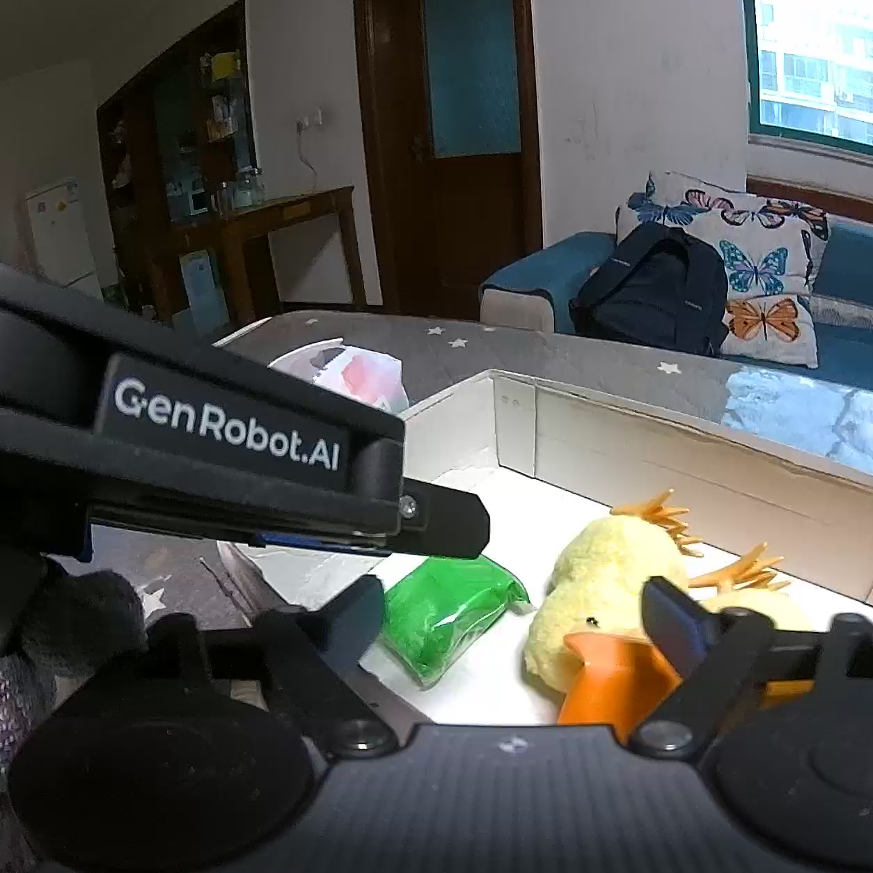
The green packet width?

41 mm.

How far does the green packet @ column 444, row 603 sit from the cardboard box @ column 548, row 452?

125 mm.

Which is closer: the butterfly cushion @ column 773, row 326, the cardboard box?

The cardboard box.

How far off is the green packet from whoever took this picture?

212 mm.

